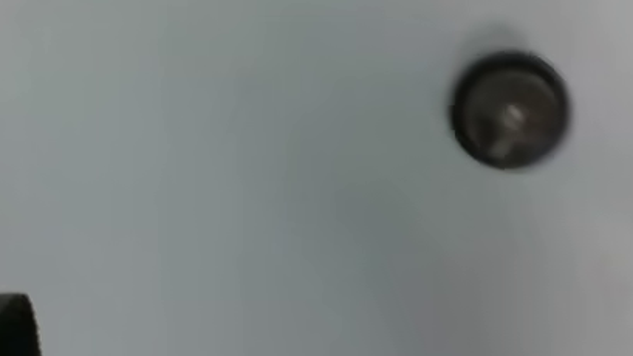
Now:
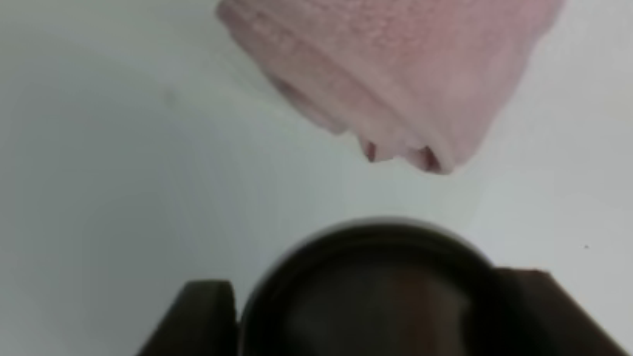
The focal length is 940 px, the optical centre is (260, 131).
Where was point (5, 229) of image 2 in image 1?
[404, 344]
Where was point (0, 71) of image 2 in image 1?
[459, 182]
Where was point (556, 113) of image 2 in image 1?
out of view
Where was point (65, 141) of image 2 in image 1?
[500, 274]
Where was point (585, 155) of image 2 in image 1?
out of view
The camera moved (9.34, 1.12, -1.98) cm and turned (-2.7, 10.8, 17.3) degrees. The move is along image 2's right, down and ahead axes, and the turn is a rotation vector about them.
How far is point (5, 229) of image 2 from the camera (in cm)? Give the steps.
Match in image 1: (404, 344)
Lens distortion: small
Without the rotation = (404, 344) rotated by (2.7, -10.8, -17.3) degrees = (277, 271)
Shift in x = 277 - 5 = 272 px
Pixels from centre = 277 - 260 = 17 px
Depth = (focal length · move right - pixels from centre · move ahead) / shift = (940 · 9.34 - 17 · (-1.98)) / 272 = (8779.6 - (-33.66)) / 272 = 8813.26 / 272 = 32.4 cm
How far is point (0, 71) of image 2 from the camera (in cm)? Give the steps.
Match in image 1: (459, 182)
Lens distortion: small
Without the rotation = (459, 182) rotated by (2.7, -10.8, -17.3) degrees = (281, 104)
Shift in x = 281 - 0 = 281 px
Pixels from centre = 281 - 260 = 21 px
Depth = (focal length · move right - pixels from centre · move ahead) / shift = (940 · 9.34 - 21 · (-1.98)) / 281 = (8779.6 - (-41.58)) / 281 = 8821.18 / 281 = 31.4 cm
